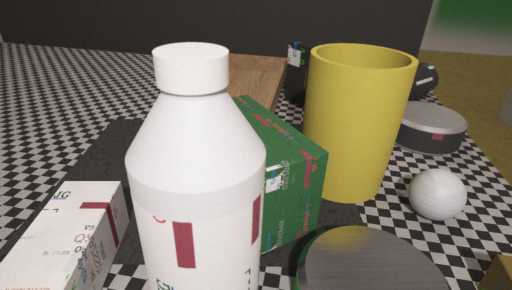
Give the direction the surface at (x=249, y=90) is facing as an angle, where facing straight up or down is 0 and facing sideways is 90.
approx. 0 degrees
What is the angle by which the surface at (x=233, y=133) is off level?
approx. 57 degrees
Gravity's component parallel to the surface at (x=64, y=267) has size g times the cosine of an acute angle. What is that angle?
approx. 90 degrees
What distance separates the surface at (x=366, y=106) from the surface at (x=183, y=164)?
approx. 6.3 in
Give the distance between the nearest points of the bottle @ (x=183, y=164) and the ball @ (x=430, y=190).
approx. 5.7 in
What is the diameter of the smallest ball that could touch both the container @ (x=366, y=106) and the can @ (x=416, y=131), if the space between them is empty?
approx. 2.6 in
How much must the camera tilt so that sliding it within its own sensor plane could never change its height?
approx. 60 degrees
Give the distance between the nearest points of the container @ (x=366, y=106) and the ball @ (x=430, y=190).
approx. 0.9 in
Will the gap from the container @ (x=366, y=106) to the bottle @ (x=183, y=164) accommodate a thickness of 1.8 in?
yes
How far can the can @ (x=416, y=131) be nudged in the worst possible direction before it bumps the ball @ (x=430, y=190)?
approx. 3.2 in
